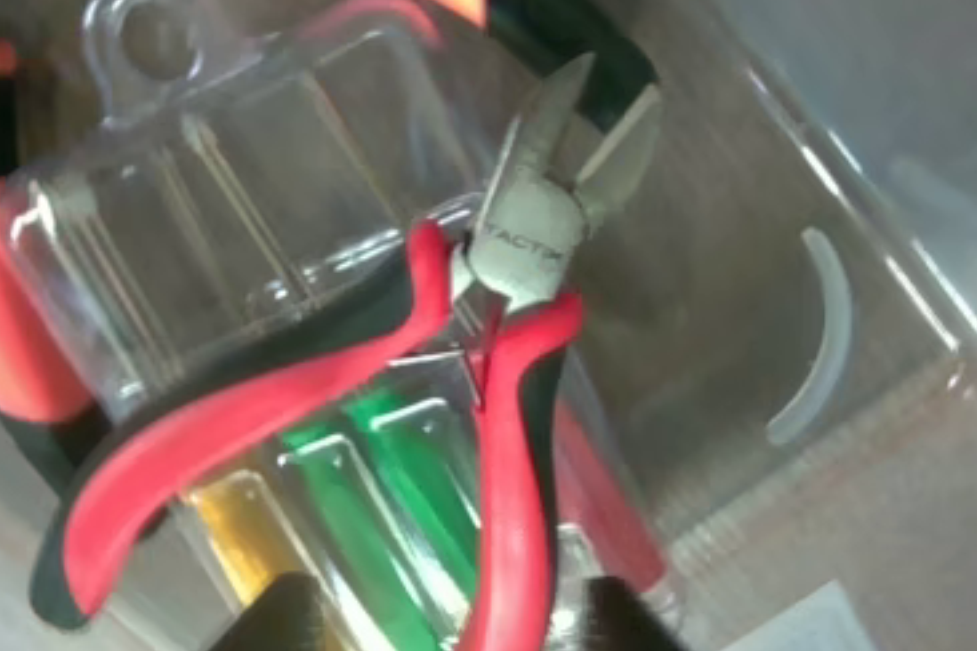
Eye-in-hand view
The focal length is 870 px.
The lateral correction needed for the pliers at column 284, row 374 is to the left.
To line the gripper up with the pliers at column 284, row 374 in its own frame, it must move 17 millimeters up.
Measured along the approach axis, the fingertips are short of the pliers at column 284, row 374 by 24 millimeters.
